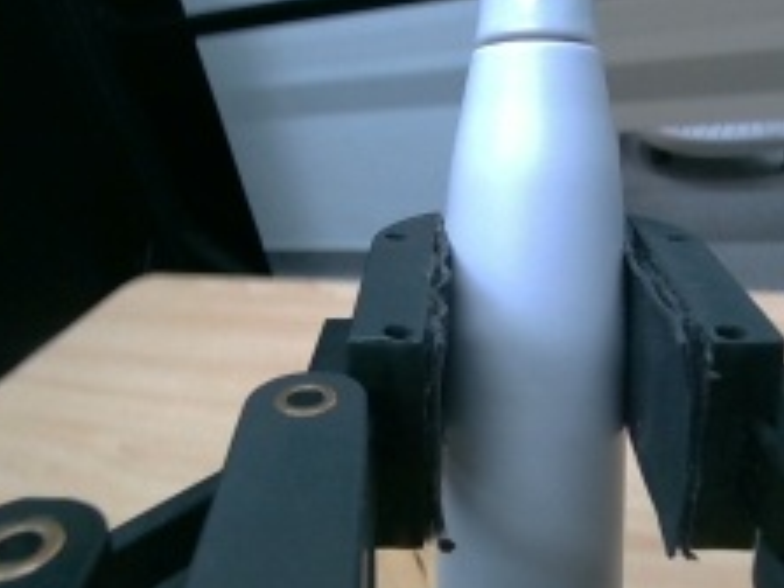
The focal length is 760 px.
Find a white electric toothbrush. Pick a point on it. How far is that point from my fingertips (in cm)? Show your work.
Where the fingertips would meet: at (524, 274), depth ≈ 11.2 cm
White electric toothbrush: at (533, 208), depth ≈ 9.2 cm
Ahead = object depth - fingertip depth = 9.2 - 11.2 = -2.0 cm
Right of the fingertips ≈ 0.0 cm
Down from the fingertips ≈ -0.9 cm
Distance = √(ahead² + right² + down²) = √((-2.0)² + 0.0² + (-0.9)²) = 2.2 cm
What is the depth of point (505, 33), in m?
0.099
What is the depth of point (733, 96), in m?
1.311
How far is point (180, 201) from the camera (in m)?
1.561
